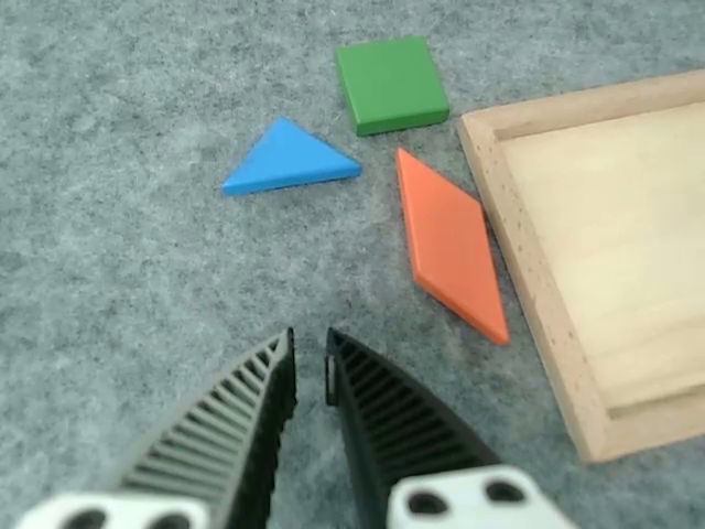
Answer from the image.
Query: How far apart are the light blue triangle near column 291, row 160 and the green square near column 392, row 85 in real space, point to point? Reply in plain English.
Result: Straight-line distance, the light blue triangle near column 291, row 160 to the green square near column 392, row 85: 4.5 centimetres.
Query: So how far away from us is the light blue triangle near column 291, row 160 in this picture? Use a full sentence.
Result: From the viewpoint of this photo, the light blue triangle near column 291, row 160 is 16.6 centimetres away.
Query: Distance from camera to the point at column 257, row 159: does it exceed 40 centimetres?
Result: no
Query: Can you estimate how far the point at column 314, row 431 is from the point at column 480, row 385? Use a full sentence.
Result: The distance of the point at column 480, row 385 from the point at column 314, row 431 is about 5.0 centimetres.
